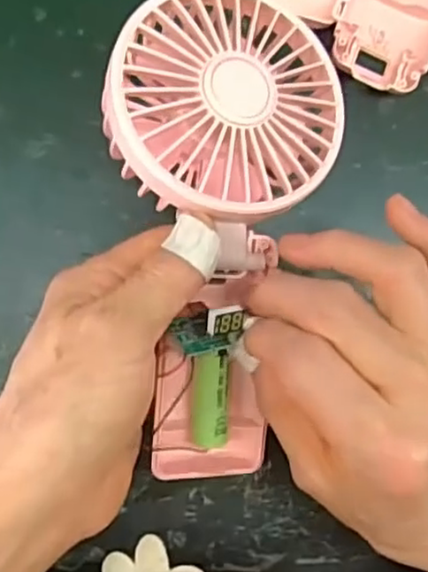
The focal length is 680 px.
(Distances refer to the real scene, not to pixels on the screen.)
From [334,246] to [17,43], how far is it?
16.8 centimetres

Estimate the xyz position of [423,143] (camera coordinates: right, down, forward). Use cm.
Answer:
(9.7, -6.6, 30.8)

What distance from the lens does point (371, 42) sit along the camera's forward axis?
0.304 m

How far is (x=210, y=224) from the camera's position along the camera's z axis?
240 mm

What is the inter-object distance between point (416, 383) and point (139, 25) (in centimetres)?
15.3

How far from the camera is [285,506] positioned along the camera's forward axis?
0.964 ft

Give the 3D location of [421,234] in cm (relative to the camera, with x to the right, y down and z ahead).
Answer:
(7.2, -1.8, 23.2)

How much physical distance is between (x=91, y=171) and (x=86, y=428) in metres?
0.128

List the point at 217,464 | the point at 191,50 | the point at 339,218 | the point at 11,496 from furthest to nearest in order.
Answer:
the point at 339,218 > the point at 217,464 > the point at 191,50 > the point at 11,496

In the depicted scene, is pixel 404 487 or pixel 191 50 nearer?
pixel 404 487

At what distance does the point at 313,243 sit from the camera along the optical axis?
228 mm

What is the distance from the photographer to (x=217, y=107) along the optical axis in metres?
0.236

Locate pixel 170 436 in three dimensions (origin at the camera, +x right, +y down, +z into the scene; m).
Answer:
(-0.017, 0.058, 0.269)

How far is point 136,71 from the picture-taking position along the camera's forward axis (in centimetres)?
23.4

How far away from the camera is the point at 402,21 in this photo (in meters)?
0.301

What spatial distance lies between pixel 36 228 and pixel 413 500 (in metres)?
0.181

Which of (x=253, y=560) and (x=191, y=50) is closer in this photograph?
(x=191, y=50)

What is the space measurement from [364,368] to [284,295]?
3.7cm

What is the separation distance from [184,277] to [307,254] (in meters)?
0.042

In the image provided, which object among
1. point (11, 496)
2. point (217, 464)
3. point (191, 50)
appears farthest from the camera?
point (217, 464)

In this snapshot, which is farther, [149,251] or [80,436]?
[149,251]

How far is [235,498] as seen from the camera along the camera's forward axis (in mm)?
291

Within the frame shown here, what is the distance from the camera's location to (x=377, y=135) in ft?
1.004
